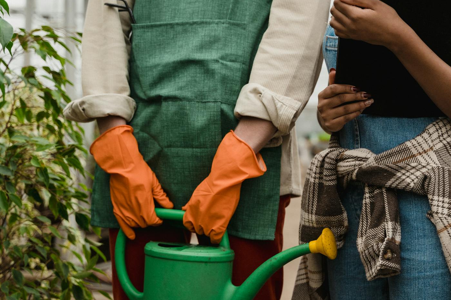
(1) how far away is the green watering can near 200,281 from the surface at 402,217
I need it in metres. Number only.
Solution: 0.42
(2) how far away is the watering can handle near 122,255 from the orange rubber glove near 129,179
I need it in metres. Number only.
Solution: 0.18
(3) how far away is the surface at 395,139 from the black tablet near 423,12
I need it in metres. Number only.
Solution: 0.24
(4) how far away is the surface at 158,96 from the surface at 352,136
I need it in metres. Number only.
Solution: 0.43
